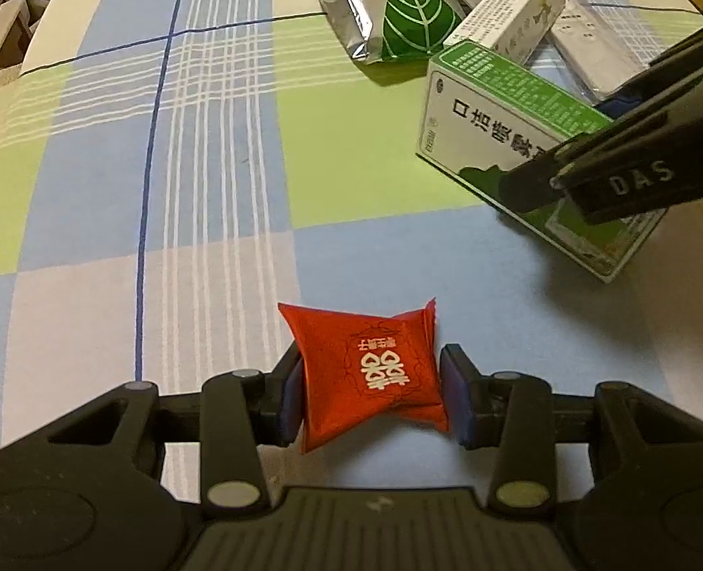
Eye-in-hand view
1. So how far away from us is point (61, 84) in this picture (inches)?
Roughly 10.7 in
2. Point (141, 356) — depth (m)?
Roughly 0.194 m
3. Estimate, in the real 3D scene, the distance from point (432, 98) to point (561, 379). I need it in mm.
Roughly 131 mm
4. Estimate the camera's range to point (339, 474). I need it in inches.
Roughly 6.8 in
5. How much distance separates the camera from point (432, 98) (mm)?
Roughly 200 mm
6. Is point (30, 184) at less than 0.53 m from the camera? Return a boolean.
True
